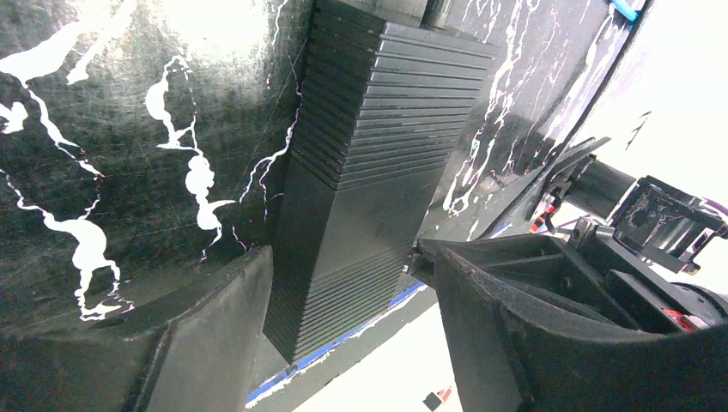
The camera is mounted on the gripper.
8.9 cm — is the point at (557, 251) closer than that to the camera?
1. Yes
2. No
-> 2
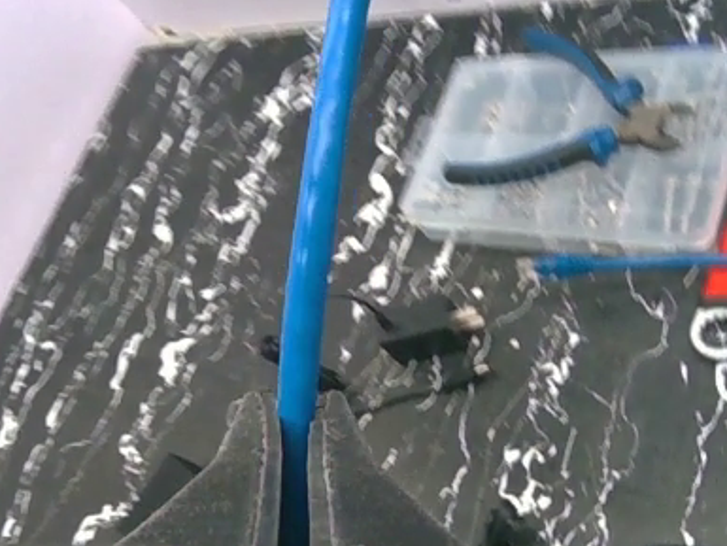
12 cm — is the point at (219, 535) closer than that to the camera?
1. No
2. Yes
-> 2
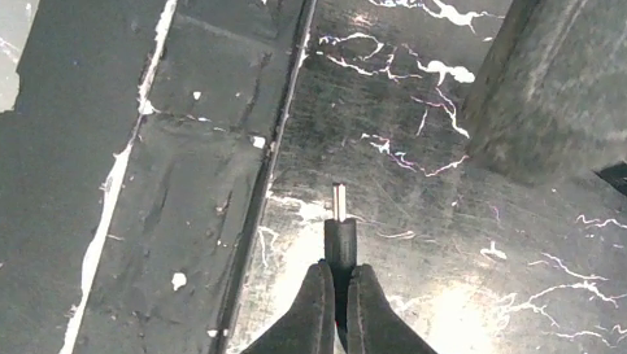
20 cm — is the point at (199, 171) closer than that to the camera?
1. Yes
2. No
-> 2
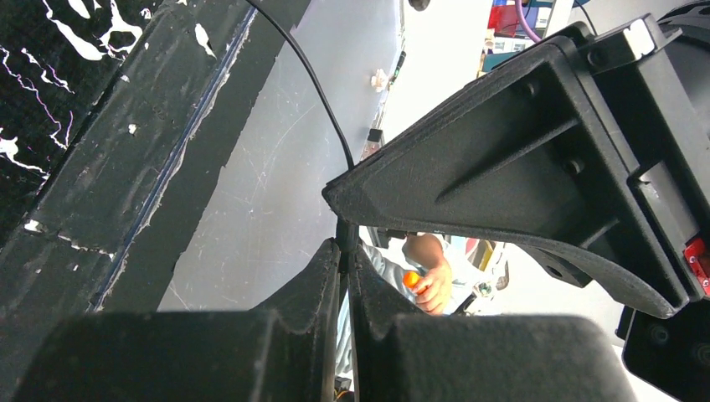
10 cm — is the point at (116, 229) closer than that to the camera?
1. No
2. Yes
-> 1
